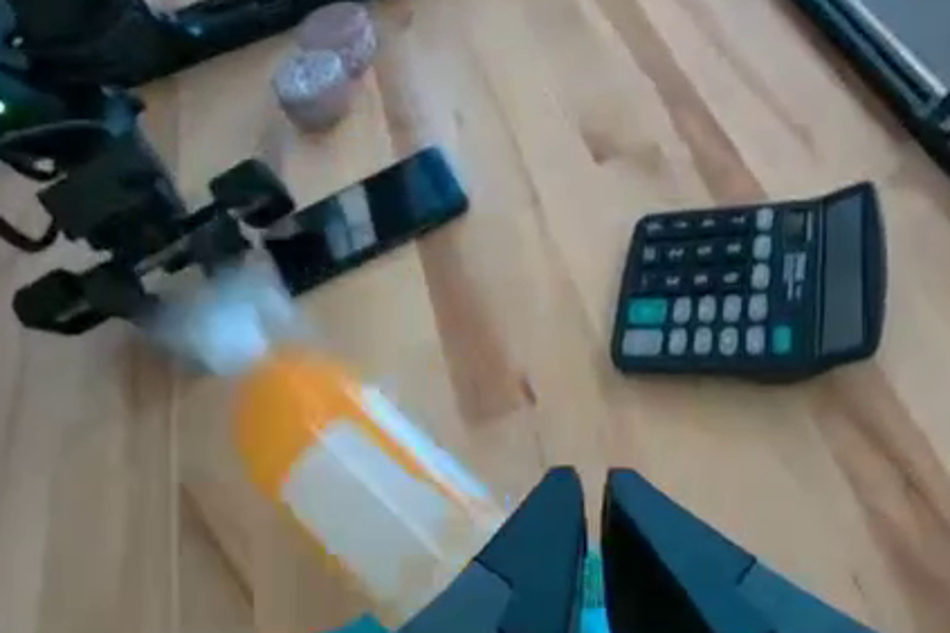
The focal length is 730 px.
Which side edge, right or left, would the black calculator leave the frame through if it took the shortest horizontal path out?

Right

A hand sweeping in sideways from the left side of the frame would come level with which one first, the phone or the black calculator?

The phone

